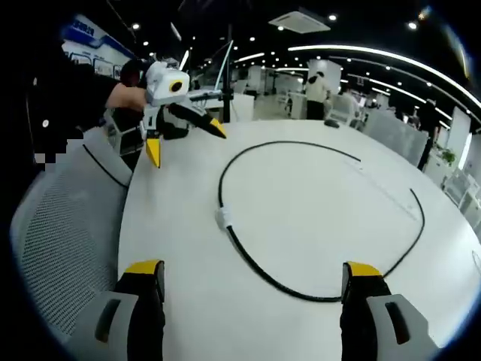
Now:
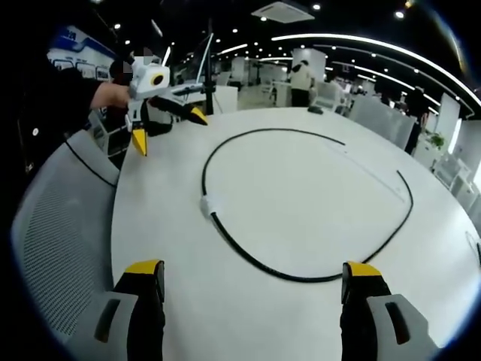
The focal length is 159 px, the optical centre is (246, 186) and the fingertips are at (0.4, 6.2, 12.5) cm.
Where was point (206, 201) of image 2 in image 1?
[222, 213]
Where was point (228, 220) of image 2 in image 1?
[245, 234]
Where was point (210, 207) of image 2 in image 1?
[227, 219]
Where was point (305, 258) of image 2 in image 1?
[314, 277]
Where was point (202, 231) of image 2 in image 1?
[215, 242]
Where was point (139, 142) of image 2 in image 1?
[153, 153]
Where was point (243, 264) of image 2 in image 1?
[255, 278]
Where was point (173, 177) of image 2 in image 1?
[187, 185]
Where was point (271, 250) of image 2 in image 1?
[283, 266]
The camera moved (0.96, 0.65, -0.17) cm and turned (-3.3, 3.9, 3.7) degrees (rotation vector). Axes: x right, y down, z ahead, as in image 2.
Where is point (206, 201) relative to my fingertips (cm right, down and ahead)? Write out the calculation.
Match in image 1: (222, 213)
Lens distortion: small
With the camera's turn undone = (222, 213) rotated by (3.3, -3.9, -3.7) degrees = (213, 206)
Disparity in x = 213 − 206 = 7 px, too small to triangulate
Estimated depth ≈ 23.1 cm
Right of the camera ≈ -6.0 cm
Down from the camera ≈ 2.1 cm
From the fingertips = (right, down, depth) − fingertips = (-6.0, 2.1, 23.1) − (0.4, 6.2, 12.5) = (-6.4, -4.1, 10.6) cm
Between the fingers? no
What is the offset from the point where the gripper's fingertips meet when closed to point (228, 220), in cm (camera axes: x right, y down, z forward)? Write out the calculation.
Match in image 1: (245, 234)
Lens distortion: small
With the camera's turn undone = (245, 234) rotated by (3.3, -3.9, -3.7) degrees = (237, 225)
Disparity in x = 237 − 228 = 9 px, too small to triangulate
Estimated depth ≈ 21.9 cm
Right of the camera = (x − centre x) × depth ÷ focal length = (228 − 246) × 21.9 ÷ 159 = -2.5 cm
Down from the camera = (y − centre y) × depth ÷ focal length = (220 − 186) × 21.9 ÷ 159 = 4.7 cm
From the fingertips = (right, down, depth) − fingertips = (-2.5, 4.7, 21.9) − (0.4, 6.2, 12.5) = (-2.9, -1.5, 9.4) cm
Between the fingers? no
